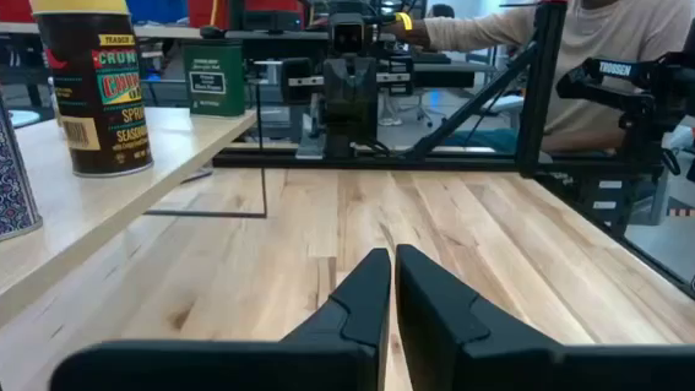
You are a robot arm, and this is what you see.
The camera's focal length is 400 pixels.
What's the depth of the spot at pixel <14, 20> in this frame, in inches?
108.9 inches
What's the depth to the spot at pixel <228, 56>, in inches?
16.7 inches
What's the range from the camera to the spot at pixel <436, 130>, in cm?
75.6 centimeters
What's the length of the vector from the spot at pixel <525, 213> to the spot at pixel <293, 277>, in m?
0.366 meters
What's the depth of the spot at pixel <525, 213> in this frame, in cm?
58.3 centimeters
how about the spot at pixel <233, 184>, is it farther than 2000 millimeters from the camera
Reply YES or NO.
NO
